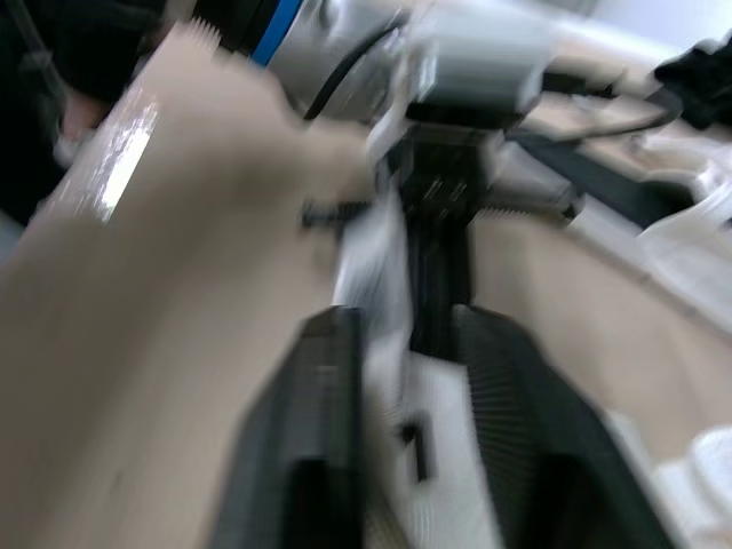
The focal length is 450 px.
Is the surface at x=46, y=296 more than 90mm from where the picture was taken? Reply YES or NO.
YES.
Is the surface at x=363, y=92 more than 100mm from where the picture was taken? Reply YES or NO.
YES.
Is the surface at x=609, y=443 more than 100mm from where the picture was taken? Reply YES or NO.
NO.
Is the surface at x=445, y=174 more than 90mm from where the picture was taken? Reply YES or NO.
YES.
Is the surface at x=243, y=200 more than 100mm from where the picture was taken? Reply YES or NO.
YES.
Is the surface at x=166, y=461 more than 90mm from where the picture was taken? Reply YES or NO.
YES.
